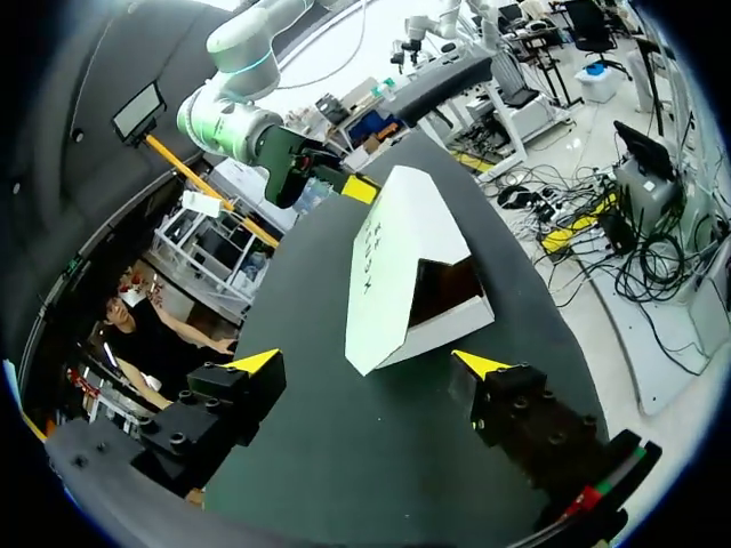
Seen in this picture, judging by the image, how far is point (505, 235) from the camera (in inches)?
8.88

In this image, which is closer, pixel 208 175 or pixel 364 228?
pixel 364 228

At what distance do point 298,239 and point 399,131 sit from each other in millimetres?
3908

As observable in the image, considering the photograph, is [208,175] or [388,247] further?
[208,175]

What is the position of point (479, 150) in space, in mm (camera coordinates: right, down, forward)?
(909, -961, 1647)

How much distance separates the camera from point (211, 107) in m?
0.25

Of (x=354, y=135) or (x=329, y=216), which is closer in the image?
(x=329, y=216)

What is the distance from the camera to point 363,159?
3.87 meters

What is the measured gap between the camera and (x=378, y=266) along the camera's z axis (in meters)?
0.21

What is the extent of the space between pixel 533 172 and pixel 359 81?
3980 millimetres

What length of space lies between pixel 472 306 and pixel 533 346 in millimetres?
62

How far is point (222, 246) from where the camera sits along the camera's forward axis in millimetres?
2978

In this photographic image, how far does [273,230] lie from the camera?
4.02 meters

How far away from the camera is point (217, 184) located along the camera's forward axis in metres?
3.54

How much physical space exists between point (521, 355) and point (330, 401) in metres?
0.21

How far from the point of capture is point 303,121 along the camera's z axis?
4.15 m

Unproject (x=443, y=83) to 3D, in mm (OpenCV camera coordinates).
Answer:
(406, -981, 961)
